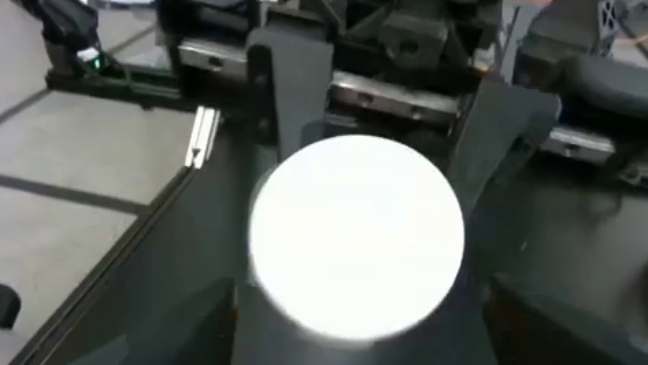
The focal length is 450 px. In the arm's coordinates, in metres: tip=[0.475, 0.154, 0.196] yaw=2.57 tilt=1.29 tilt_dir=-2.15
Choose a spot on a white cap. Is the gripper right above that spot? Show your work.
White cap: pixel (355, 238)
Spot straight below the gripper: (370, 301)
Gap right in the picture ≈ -0.006 m
Gap up in the picture ≈ -0.007 m (measured parallel to the ground, though from here the point appears above the landing spot)
Picture right, in the arm's axes = (cos(yaw), sin(yaw)) = (cos(2.57), sin(2.57)) = (-0.841, 0.541)
Picture up, in the arm's axes = (-sin(yaw), cos(yaw)) = (-0.541, -0.841)
Move = gap right × picture right + gap up × picture up = -0.006 × (-0.841, 0.541) + (-0.007) × (-0.541, -0.841) = (0.009, 0.003) m
Goal = tip + move = (0.475, 0.154) + (0.009, 0.003) = (0.484, 0.157) m
Length of the move = √(0.009² + 0.003²) = 0.009 m
Lined up (within 0.02 m)? 0.009 < 0.02, so yes
